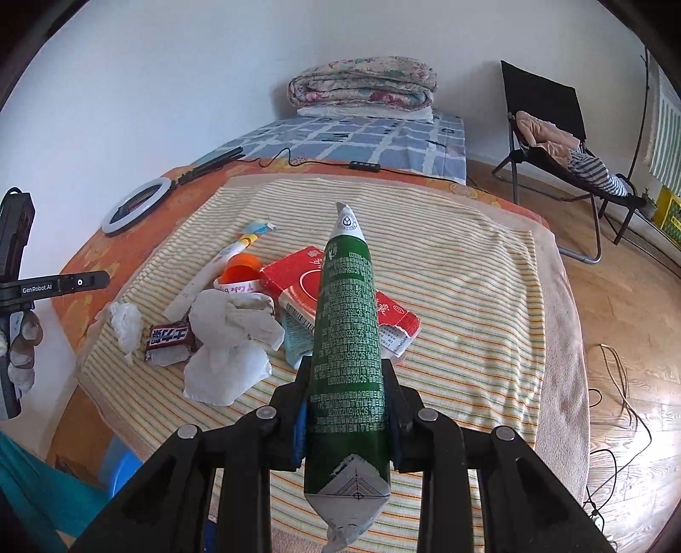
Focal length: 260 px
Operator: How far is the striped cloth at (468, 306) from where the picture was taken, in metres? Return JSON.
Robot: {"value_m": 0.269}
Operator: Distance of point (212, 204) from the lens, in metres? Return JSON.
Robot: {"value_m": 0.448}
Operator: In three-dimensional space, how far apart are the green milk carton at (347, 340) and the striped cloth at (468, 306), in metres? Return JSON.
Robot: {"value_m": 0.219}
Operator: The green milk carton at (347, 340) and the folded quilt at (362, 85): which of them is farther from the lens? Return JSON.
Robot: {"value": "folded quilt"}
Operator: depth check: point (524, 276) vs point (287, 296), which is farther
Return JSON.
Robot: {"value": "point (524, 276)"}
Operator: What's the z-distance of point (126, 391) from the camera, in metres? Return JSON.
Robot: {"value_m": 0.210}
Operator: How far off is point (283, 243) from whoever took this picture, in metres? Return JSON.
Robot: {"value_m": 0.344}
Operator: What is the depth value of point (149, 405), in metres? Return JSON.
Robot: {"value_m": 0.205}
